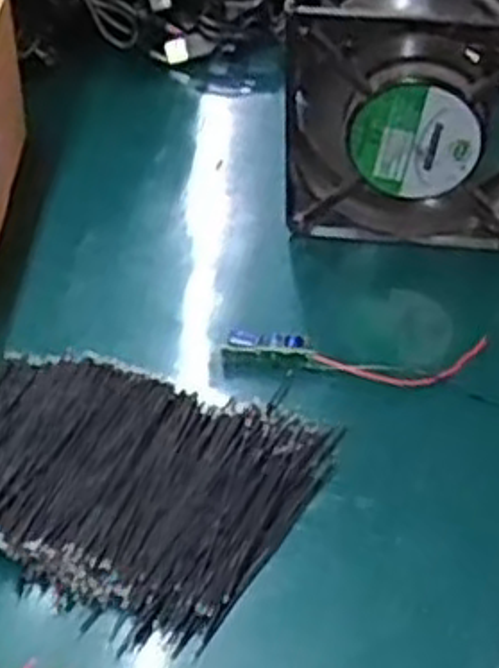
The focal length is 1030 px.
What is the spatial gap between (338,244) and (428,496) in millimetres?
162

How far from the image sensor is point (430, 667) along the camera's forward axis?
364 mm

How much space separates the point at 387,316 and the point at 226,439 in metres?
0.154

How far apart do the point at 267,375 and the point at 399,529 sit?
102 millimetres

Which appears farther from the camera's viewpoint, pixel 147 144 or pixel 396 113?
pixel 147 144

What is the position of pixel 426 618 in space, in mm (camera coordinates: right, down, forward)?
(67, 107, 379)

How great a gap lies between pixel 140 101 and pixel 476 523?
0.335m

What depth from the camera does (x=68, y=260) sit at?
0.532m

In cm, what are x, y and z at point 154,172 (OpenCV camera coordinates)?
(-5.1, -8.6, 58.5)

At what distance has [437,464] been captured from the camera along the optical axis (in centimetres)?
43.2

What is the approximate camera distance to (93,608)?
383mm

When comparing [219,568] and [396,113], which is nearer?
[219,568]

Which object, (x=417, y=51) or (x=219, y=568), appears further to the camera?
(x=417, y=51)

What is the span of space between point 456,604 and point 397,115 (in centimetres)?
22.3

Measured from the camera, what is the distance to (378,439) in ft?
1.437

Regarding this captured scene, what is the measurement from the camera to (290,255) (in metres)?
0.540

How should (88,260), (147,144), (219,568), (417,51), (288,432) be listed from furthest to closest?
1. (147,144)
2. (88,260)
3. (417,51)
4. (288,432)
5. (219,568)

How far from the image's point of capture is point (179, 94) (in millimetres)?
639

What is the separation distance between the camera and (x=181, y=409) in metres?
0.444

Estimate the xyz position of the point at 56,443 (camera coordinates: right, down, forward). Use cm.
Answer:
(-7.8, 4.4, 41.9)

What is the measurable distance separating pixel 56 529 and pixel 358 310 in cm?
22.5

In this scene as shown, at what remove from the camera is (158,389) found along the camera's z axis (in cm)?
44.9

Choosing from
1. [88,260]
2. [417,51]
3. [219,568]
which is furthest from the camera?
[88,260]
